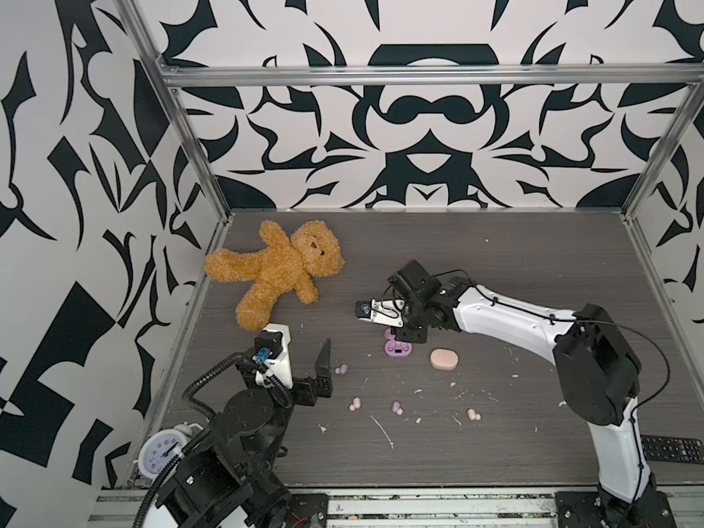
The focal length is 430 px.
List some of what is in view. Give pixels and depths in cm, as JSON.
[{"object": "aluminium frame corner post", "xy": [660, 161], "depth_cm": 112.8}, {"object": "black remote control", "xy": [665, 448], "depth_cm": 82.1}]
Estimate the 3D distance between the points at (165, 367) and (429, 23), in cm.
95.4
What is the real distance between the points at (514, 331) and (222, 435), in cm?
38.8
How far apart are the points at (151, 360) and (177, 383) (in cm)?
8.6
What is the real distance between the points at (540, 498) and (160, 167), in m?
1.048
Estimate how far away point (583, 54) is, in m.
0.943
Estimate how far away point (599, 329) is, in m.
0.537
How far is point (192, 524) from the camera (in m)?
0.491
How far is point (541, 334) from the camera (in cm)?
55.4
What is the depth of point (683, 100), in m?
1.015
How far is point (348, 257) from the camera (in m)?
1.118
